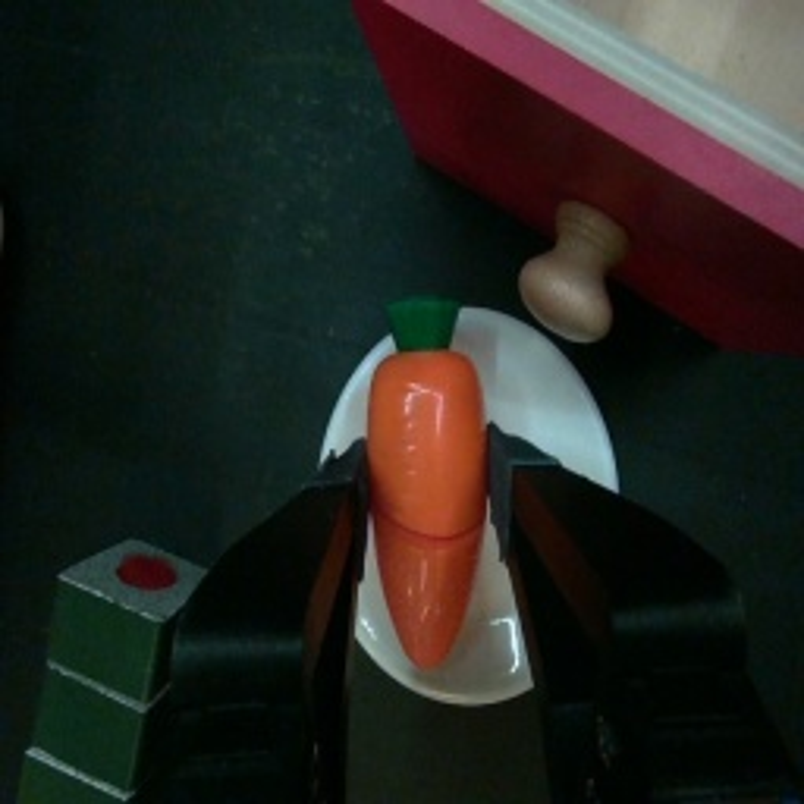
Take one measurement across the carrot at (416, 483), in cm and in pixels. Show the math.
Physical span ≈ 3.0 cm
Edges: (372, 483), (485, 483)
Apparent span = 485 − 372 = 113 px
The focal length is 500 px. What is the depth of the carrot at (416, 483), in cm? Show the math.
Depth = focal length × physical span / apparent span = 500 × 3.0 / 113 = 13.3 cm
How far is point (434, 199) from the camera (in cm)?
18.9
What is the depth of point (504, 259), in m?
0.185
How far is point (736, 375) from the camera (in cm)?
17.2
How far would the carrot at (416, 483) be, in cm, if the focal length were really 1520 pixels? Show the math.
Depth = focal length × physical span / apparent span = 1520 × 3.0 / 113 = 40.4 cm
